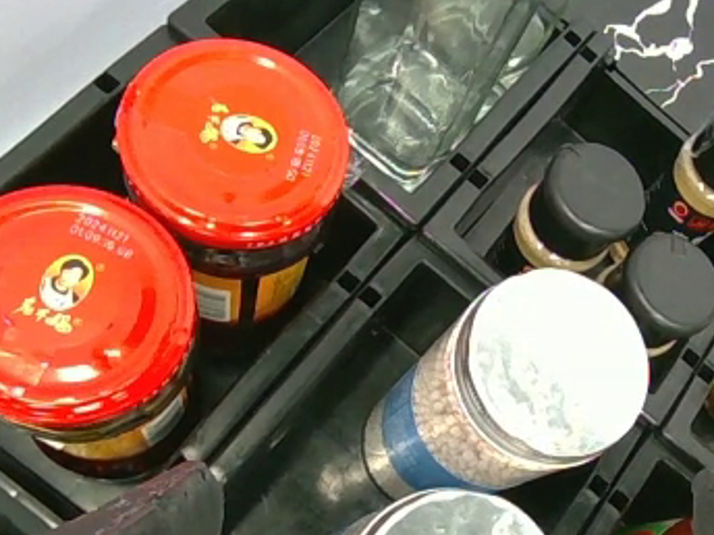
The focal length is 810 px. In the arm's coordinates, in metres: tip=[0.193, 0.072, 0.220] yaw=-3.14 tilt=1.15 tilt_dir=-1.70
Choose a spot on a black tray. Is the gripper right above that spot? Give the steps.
Black tray: at (623, 108)
Where the gripper would land: (392, 517)
Offset right in the picture ≈ 0.135 m
Offset up in the picture ≈ 0.222 m
Picture right, in the arm's axes = (cos(yaw), sin(yaw)) = (cos(-3.14), sin(-3.14)) = (-1.000, -0.002)
Picture up, in the arm's axes = (-sin(yaw), cos(yaw)) = (0.002, -1.000)
Move = offset right × picture right + offset up × picture up = 0.135 × (-1.000, -0.002) + 0.222 × (0.002, -1.000) = (-0.135, -0.222) m
Target = tip + move = (0.193, 0.072) + (-0.135, -0.222) = (0.058, -0.150) m
Length of the move = √((-0.135)² + (-0.222)²) = 0.260 m
Lined up (within 0.02 m)? 0.260 ≥ 0.02, so no
